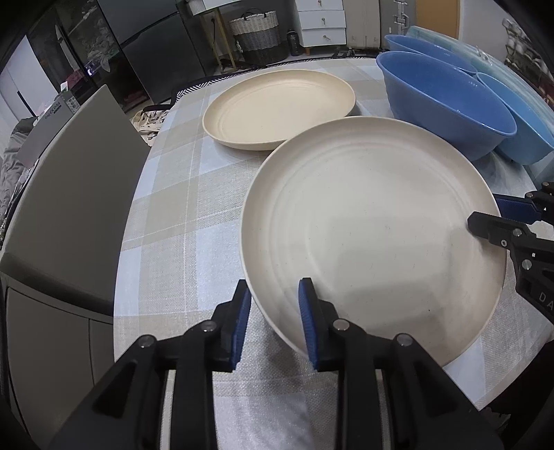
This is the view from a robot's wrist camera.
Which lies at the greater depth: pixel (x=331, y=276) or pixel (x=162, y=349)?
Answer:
The more distant is pixel (x=331, y=276).
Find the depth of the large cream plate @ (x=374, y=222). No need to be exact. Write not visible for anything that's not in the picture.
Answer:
About 0.15 metres.
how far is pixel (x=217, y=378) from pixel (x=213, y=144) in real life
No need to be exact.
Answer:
Around 0.26 metres.
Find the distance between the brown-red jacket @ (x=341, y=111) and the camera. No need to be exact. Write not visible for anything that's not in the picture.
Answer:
not visible
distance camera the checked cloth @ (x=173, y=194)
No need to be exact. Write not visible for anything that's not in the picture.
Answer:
It's roughly 0.22 metres from the lens.
